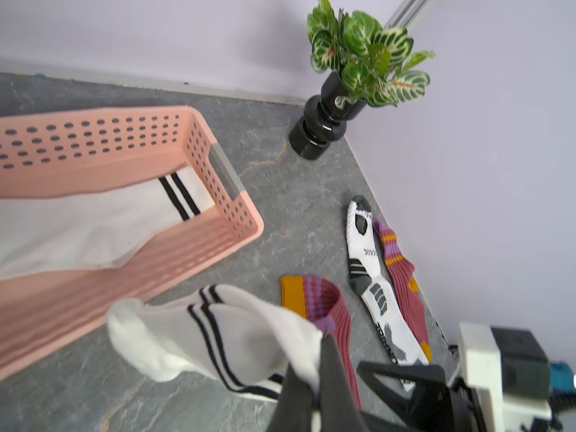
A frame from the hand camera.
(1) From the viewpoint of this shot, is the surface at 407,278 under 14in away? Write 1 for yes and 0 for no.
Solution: 0
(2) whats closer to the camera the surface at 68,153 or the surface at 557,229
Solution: surface at 68,153
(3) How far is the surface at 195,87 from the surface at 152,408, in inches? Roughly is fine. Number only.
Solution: 19
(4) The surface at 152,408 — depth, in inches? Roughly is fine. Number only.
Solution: 11
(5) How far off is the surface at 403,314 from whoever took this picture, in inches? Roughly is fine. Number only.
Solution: 20
